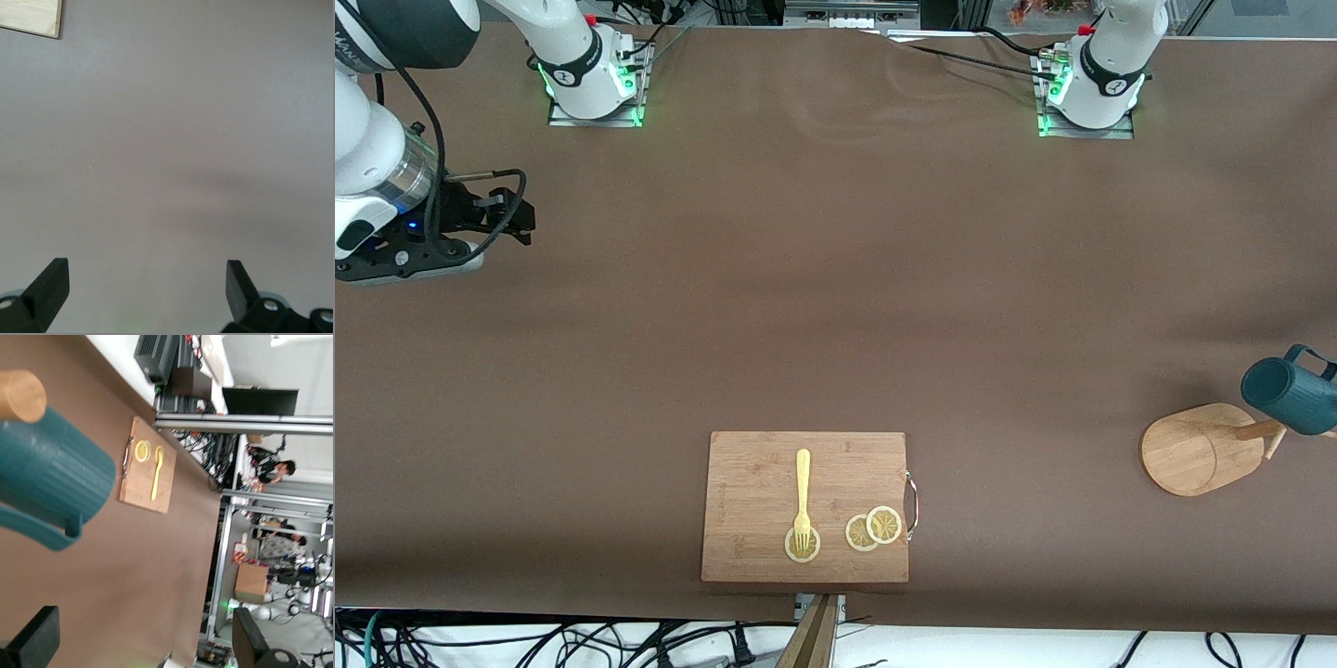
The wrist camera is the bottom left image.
Can you tell how far the cup at 35,479 is from the camera?
19.2 centimetres

Find the depth of pixel 55,540.
19.3 centimetres

Let me know whether pixel 116,348 is farther from the camera than 100 centimetres.
no

Checking: how far is pixel 101,418 from my camera right now?
67.9 centimetres

What's the distance from my viewpoint to pixel 22,540?
50.9 centimetres

Order pixel 75,446 and pixel 215,457 by distance to the camera: which is closest?
pixel 75,446

